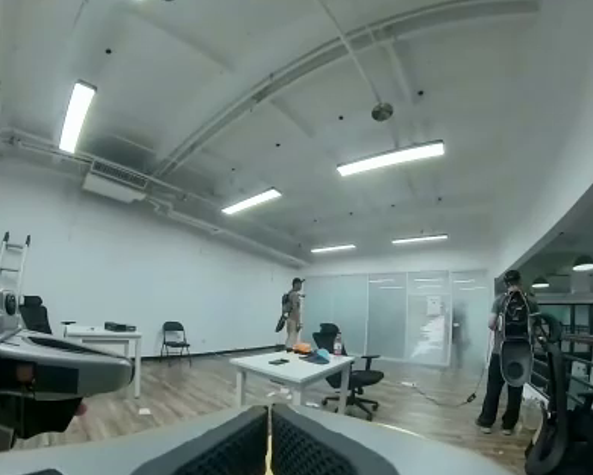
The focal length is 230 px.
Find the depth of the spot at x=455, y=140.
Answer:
About 3.18 m from the camera.
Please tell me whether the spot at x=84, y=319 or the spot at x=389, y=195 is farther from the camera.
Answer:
Looks like the spot at x=389, y=195.
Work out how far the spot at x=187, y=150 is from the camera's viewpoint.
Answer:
Somewhere near 3.33 m.
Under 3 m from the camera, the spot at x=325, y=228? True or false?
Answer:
False.
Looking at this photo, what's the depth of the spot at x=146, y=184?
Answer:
Somewhere near 3.36 m.
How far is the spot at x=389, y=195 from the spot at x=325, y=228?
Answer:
It's about 2.32 m.
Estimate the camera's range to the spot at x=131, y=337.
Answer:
Somewhere near 2.02 m.
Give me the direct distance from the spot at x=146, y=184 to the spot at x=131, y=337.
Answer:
About 2.49 m, straight-line.
